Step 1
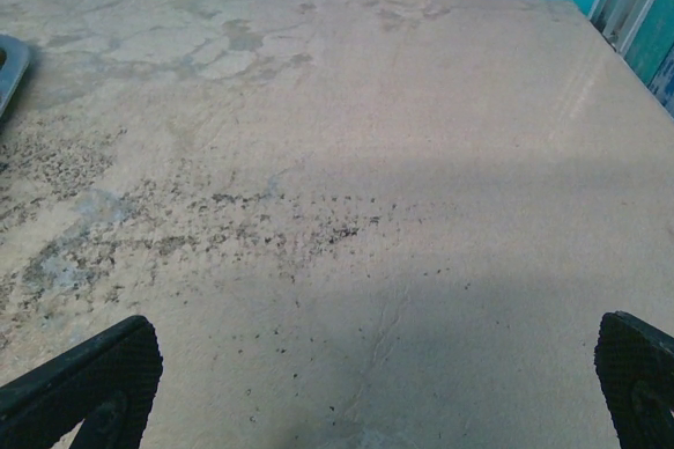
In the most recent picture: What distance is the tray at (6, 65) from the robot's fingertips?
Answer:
0.313 m
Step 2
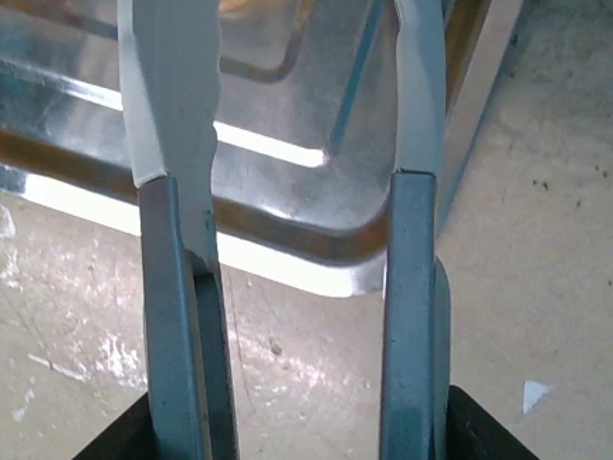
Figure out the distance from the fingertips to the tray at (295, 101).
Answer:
0.123 m
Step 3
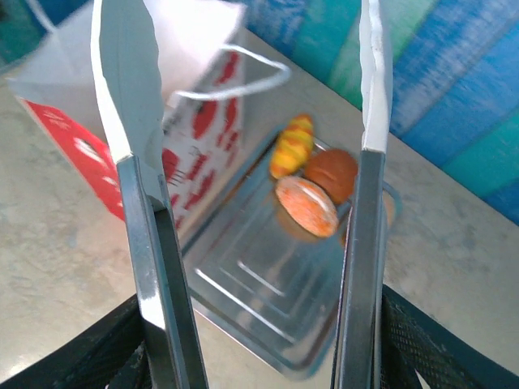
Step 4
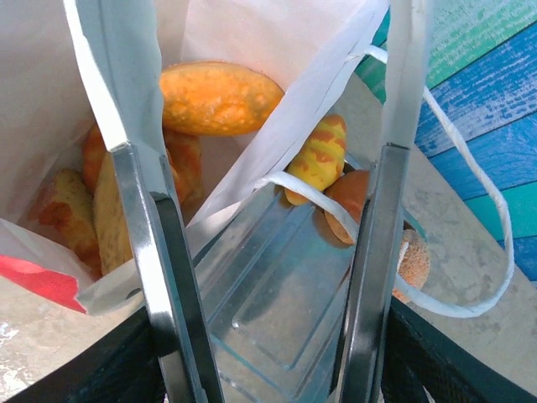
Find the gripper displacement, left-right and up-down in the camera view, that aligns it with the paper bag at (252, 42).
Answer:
left by 0.017 m, up by 0.064 m
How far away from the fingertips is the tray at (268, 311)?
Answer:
0.287 m
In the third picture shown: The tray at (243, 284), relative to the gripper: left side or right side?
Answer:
left
